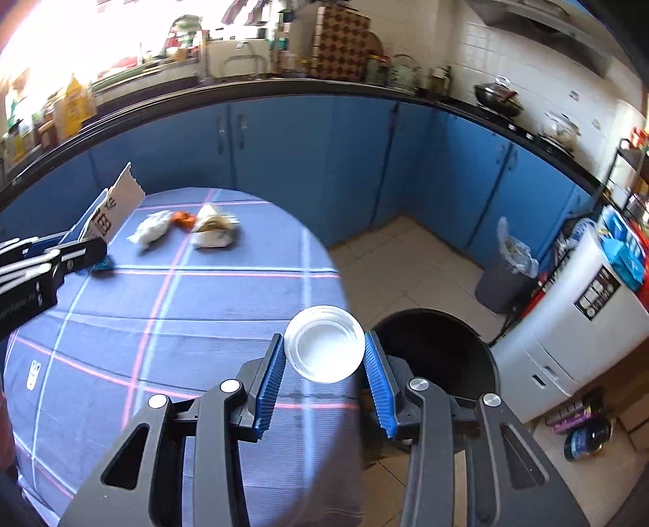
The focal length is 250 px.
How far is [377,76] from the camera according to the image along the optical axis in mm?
1186

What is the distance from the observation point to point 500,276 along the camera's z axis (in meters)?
0.94

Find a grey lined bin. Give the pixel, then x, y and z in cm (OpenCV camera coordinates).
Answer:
[507, 276], at (82.6, 0.3, 90.0)

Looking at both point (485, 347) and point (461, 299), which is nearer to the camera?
point (485, 347)

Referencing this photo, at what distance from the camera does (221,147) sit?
1.862ft

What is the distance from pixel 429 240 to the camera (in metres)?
1.40

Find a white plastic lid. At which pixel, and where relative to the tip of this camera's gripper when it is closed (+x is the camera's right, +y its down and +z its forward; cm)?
[323, 350], offset (-0.1, 0.3, -0.1)

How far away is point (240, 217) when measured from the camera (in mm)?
359

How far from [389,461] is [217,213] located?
79.1cm

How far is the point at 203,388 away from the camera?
0.19 meters

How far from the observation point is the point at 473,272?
1.24 m

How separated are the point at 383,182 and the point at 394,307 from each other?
0.62 metres

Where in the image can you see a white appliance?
(576, 337)

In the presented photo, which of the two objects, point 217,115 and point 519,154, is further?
point 519,154

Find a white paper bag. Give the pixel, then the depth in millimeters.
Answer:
[213, 231], 303 millimeters

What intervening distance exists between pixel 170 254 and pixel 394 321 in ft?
1.09

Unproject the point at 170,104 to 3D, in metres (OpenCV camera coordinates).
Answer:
(-0.364, -0.405, 0.401)

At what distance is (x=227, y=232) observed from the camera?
30.8 cm

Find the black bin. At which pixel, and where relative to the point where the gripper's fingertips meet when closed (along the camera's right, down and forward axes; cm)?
[438,357], offset (20.3, 10.9, 26.5)

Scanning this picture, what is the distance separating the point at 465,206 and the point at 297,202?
0.92 meters

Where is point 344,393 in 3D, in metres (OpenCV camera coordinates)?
(0.018, 0.102, 0.198)

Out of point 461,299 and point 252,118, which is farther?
point 461,299
